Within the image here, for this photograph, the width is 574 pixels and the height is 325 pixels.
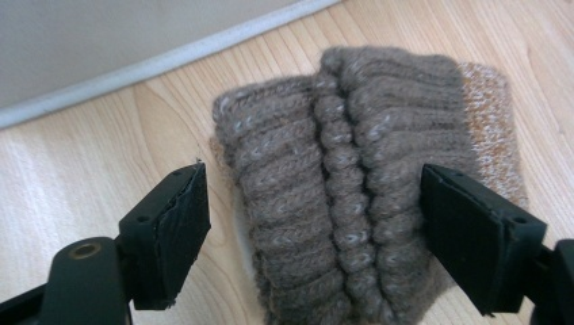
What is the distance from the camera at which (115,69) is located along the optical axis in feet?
0.489

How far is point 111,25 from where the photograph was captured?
4.79 inches

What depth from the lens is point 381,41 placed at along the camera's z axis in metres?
0.181

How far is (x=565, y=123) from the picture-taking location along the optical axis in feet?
0.610

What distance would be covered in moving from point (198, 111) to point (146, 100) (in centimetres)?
2.8

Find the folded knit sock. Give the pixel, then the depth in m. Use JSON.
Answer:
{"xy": [359, 183], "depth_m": 0.079}

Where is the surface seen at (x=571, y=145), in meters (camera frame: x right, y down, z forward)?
(0.179, -0.010, 0.184)

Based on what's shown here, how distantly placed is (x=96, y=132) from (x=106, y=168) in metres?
0.020

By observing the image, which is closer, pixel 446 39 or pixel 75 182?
pixel 75 182

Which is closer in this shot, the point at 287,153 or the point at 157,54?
the point at 287,153

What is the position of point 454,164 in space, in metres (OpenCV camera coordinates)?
(0.053, 0.001, 0.093)

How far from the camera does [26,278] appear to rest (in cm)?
13.8

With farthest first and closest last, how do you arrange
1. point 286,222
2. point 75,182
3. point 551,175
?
1. point 551,175
2. point 75,182
3. point 286,222

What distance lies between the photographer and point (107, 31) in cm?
12.4

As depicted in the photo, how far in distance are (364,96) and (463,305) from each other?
0.146 meters

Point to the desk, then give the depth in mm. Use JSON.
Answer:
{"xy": [102, 168], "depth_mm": 150}

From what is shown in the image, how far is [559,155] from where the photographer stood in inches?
7.16

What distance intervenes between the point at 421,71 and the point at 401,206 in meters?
0.041

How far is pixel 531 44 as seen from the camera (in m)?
0.193
